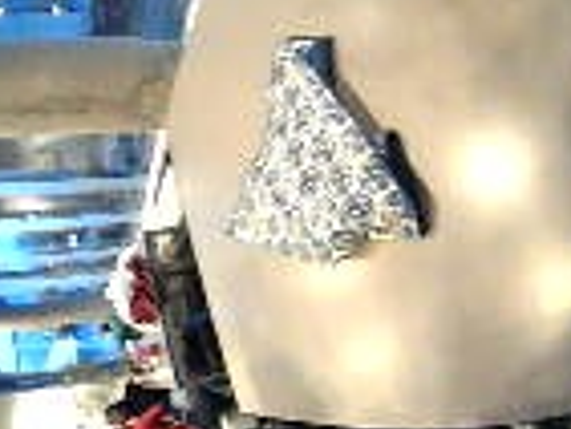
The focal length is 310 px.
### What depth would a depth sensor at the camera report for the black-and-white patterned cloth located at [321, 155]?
About 0.33 m.

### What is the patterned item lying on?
A plain tan surface.

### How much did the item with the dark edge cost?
Can't tell from the photo.

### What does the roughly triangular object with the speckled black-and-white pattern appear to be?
It appears to be a piece of patterned cloth.

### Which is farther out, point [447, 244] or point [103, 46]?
That would be point [103, 46].

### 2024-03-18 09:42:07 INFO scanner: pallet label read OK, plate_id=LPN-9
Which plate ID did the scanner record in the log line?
The scanner recorded plate ID LPN-9.

